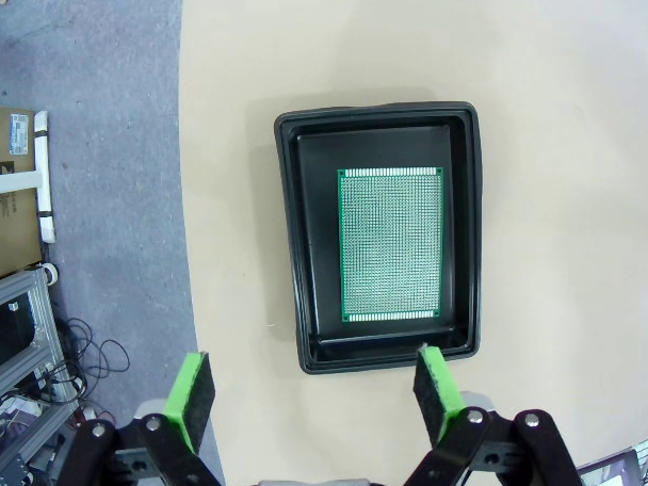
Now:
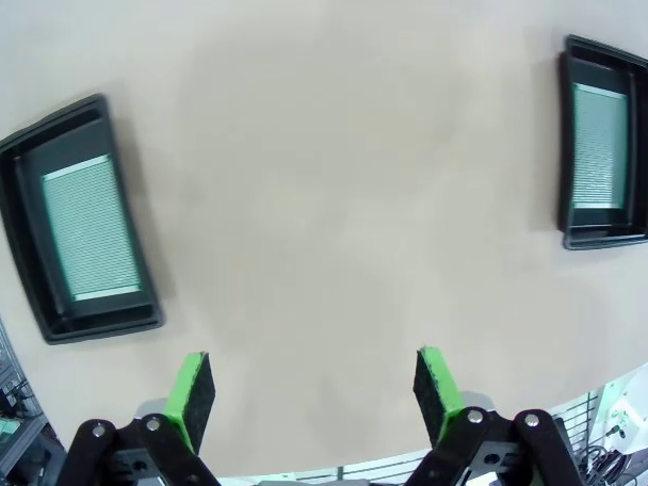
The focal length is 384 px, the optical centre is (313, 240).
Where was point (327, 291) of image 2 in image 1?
[579, 328]
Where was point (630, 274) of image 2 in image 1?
out of view
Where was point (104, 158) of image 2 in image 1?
[433, 171]
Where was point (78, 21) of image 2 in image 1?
[408, 6]
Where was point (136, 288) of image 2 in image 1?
[425, 314]
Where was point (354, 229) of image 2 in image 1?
[609, 278]
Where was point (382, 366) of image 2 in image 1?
[587, 393]
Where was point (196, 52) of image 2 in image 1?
[535, 93]
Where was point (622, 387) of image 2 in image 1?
out of view
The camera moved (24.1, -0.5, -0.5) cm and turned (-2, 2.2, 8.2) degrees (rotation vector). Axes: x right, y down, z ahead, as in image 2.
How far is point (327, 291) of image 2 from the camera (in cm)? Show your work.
Match in image 1: (579, 328)
Lens distortion: too large to triangulate
Depth by eye ≈ 31.8 cm
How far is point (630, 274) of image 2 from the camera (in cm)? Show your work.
Match in image 1: out of view, so can't triangulate
Depth by eye ≈ 32.9 cm
